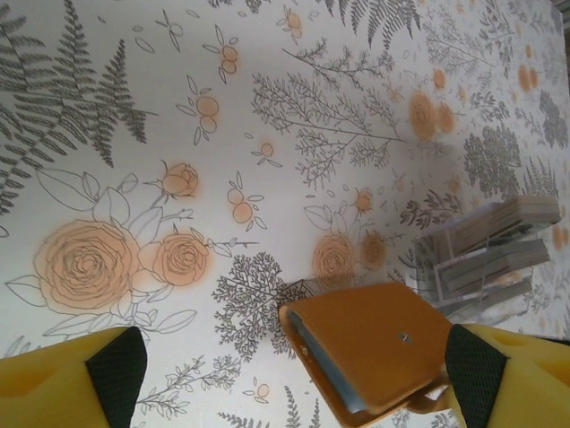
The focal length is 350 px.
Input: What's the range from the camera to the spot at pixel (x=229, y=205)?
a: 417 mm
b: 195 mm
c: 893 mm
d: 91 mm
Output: b
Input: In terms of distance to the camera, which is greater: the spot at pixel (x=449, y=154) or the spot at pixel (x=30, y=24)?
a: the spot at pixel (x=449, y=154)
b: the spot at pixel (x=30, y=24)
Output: a
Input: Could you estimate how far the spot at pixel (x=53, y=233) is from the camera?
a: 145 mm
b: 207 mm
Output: a
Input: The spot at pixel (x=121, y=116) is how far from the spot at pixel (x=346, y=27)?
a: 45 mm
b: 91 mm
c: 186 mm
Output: c
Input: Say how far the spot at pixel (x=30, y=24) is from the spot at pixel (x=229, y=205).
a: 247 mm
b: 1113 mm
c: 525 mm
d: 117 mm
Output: d
